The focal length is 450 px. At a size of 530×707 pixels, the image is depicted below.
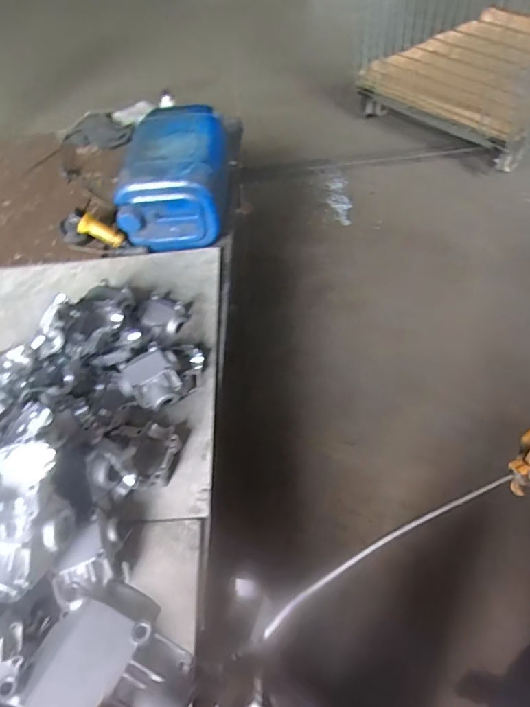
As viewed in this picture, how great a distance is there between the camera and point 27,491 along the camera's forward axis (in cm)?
72.2

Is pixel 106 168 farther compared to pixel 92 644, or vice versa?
pixel 106 168

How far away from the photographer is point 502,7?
6.689 ft

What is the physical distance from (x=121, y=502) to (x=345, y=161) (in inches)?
84.88

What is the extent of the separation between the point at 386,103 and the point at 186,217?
1660 millimetres

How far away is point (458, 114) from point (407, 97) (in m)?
0.284

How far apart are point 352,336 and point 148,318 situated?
908 millimetres

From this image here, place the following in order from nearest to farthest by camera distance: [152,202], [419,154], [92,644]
[92,644] → [152,202] → [419,154]

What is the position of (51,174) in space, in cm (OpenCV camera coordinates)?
(-78.4, -65.8, 165.7)

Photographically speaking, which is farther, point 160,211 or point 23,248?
point 23,248

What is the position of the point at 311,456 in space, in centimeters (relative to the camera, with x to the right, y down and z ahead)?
(14.7, 32.8, 143.5)

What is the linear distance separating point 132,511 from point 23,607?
22.2cm

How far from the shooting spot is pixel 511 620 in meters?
0.922

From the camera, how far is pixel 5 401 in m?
0.848

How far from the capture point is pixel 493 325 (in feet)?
5.869

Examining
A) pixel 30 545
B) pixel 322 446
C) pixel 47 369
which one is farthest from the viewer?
pixel 322 446

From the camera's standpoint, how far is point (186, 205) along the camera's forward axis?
4.120ft

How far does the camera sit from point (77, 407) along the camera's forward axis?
974mm

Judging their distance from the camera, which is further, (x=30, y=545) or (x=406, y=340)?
(x=406, y=340)

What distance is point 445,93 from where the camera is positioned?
2.129m

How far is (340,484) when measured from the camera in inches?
54.04

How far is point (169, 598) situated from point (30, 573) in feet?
0.775

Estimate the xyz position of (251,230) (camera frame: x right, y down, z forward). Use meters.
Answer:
(-0.059, -0.543, 1.992)
